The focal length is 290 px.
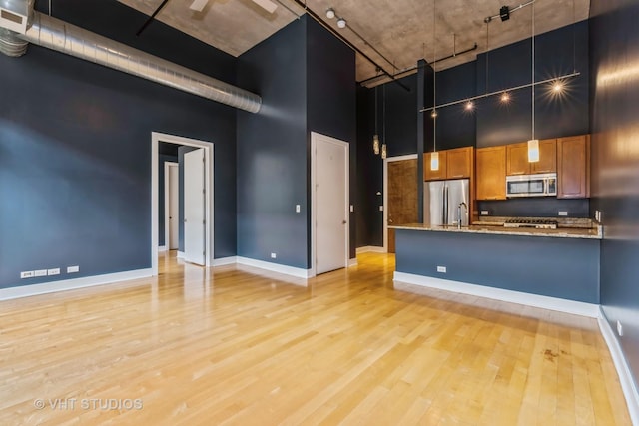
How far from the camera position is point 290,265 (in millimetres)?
5184

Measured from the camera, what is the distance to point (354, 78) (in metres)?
5.93

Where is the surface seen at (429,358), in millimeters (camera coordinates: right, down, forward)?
(879, 1161, 2277)

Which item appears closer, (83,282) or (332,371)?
(332,371)

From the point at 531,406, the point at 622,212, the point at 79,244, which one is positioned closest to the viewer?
the point at 531,406

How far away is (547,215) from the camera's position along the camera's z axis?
17.3 ft

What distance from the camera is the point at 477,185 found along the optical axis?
5773 millimetres

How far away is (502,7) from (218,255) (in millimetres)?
6640

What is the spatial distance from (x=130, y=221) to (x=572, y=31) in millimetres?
8252

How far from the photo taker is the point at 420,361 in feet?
7.32

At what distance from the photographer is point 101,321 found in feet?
9.85

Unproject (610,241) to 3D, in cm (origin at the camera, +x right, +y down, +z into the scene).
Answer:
(256, 25, 252)

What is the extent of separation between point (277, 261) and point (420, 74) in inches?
200

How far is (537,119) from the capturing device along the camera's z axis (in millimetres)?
5270

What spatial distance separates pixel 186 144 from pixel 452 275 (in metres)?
5.12

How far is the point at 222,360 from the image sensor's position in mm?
2252

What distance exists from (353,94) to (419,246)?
11.3 feet

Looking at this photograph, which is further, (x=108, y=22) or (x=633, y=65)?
(x=108, y=22)

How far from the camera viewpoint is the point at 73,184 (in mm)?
4168

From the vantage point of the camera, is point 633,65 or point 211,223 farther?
point 211,223

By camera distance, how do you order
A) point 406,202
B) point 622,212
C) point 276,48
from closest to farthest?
point 622,212
point 276,48
point 406,202

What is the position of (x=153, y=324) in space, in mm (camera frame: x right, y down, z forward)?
(-1707, 1148, 2936)

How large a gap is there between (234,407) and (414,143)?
662 cm
